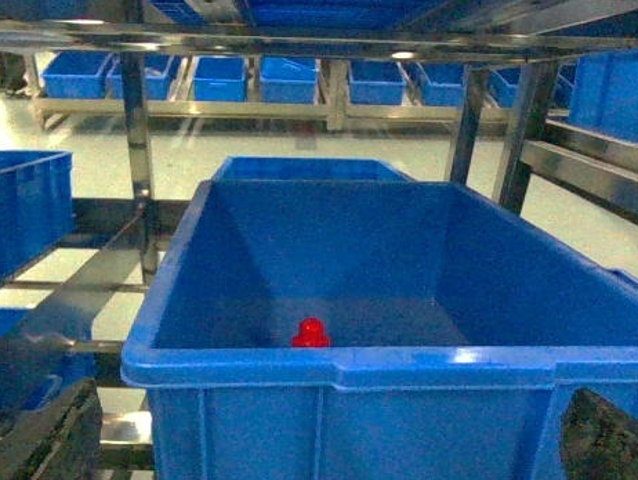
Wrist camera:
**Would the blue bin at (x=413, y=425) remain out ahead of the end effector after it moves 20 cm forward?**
No

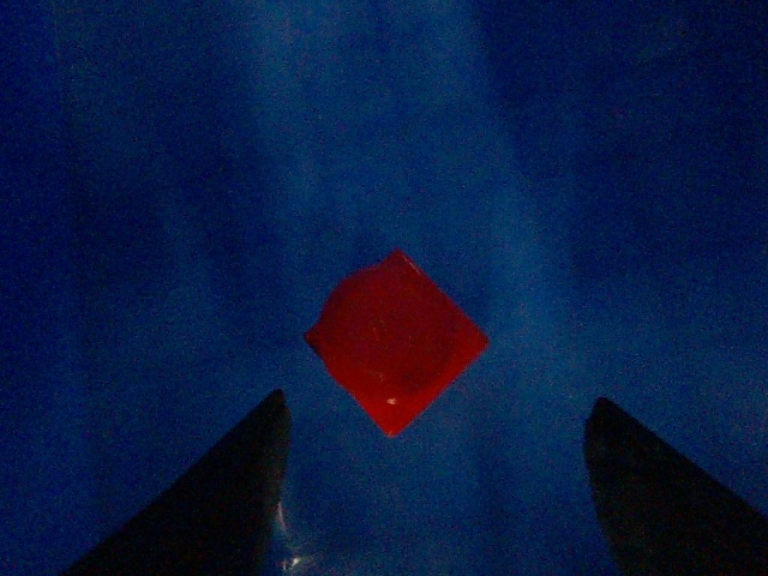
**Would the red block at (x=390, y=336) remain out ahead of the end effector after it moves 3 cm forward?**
No

